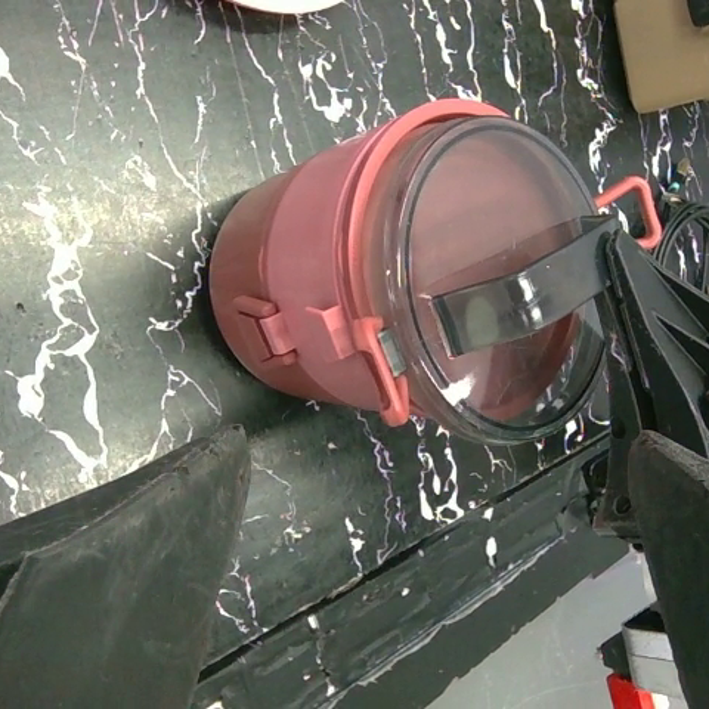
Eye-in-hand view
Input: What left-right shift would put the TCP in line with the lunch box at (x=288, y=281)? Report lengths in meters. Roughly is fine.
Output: left: 0.07
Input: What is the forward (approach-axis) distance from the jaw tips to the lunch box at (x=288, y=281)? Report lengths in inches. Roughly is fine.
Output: 5
